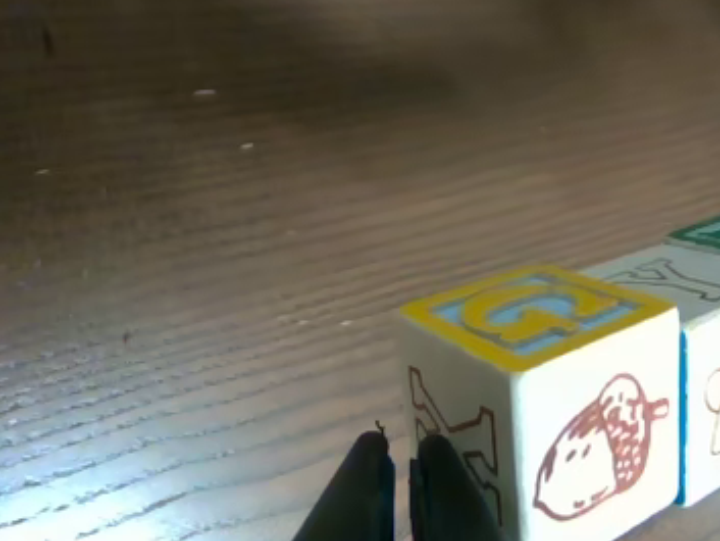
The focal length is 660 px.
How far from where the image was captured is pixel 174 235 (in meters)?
0.175

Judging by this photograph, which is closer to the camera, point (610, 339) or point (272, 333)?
point (610, 339)

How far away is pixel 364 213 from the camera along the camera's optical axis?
0.198 metres

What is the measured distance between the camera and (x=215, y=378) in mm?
181

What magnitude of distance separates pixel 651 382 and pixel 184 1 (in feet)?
0.480

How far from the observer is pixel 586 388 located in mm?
86

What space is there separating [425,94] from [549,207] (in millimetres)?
63

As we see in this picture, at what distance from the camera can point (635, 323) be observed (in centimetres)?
8.9

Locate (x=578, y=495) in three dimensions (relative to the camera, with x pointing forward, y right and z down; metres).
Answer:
(0.089, 0.030, 0.030)

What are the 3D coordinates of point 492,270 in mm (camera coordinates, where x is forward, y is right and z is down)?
(220, 45, 0)

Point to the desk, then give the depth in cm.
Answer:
(56,172), 16.1 cm

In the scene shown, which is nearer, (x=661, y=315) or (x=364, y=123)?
(x=661, y=315)

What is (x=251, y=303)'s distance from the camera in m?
0.185

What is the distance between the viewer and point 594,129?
239 mm

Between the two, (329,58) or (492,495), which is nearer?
(492,495)

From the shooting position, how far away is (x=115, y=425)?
6.72 inches

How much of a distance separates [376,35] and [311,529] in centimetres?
16.2

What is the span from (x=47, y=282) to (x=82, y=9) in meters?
0.067
